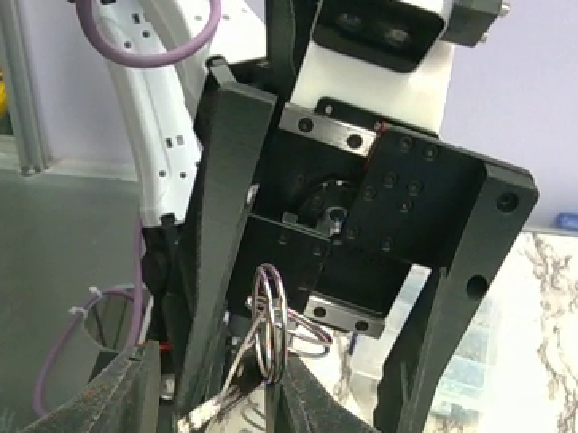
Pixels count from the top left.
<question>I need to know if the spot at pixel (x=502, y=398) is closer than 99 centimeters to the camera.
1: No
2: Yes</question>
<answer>2: Yes</answer>
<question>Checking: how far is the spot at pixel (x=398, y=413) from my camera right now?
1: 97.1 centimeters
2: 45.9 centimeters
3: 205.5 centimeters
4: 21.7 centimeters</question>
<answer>4: 21.7 centimeters</answer>
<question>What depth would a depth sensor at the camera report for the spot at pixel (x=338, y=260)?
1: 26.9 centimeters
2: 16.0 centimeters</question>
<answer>1: 26.9 centimeters</answer>
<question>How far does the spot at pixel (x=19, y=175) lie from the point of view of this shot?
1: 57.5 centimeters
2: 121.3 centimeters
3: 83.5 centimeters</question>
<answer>3: 83.5 centimeters</answer>
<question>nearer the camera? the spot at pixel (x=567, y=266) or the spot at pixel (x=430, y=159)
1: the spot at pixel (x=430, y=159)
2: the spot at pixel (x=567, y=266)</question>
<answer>1: the spot at pixel (x=430, y=159)</answer>
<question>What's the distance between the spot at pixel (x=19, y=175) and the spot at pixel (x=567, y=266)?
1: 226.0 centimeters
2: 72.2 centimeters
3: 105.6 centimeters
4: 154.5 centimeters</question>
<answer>2: 72.2 centimeters</answer>
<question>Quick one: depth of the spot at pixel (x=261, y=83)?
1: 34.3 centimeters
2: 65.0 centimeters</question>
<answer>1: 34.3 centimeters</answer>
